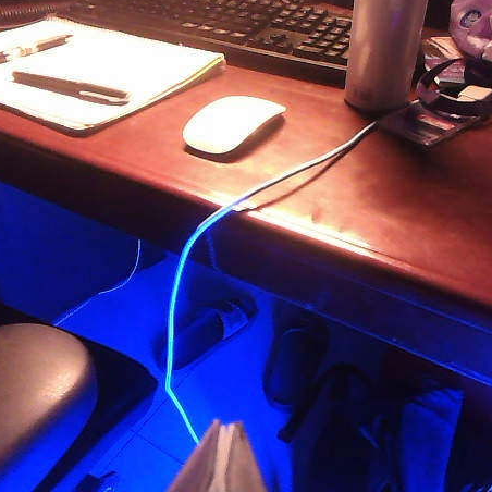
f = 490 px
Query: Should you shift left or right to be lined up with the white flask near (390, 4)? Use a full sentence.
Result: Relative to the gripper, the white flask near (390, 4) is on the right.
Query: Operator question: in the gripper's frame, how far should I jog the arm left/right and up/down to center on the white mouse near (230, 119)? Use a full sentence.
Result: The in-plane displacement from the gripper axis to the white mouse near (230, 119) amounts to 3.5 cm to the left and 4.8 cm down.
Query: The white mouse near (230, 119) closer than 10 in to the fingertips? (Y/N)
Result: N
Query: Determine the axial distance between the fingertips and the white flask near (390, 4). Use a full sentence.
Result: In the gripper's forward direction, the gap from the tips to the white flask near (390, 4) measures 41.5 cm.
